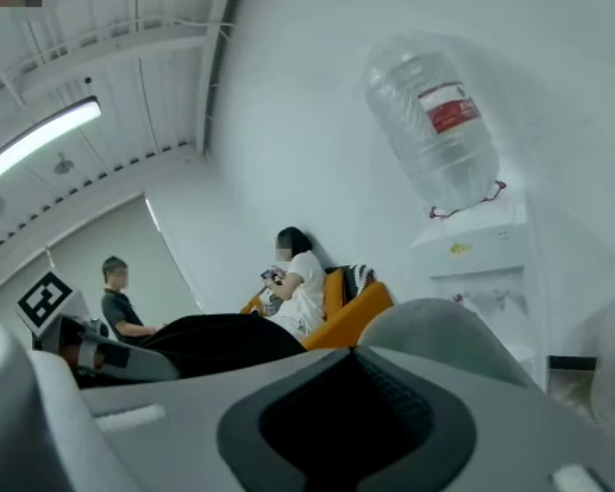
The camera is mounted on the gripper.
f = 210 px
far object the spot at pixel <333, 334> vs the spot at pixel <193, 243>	the spot at pixel <193, 243>
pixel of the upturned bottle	<435, 122>
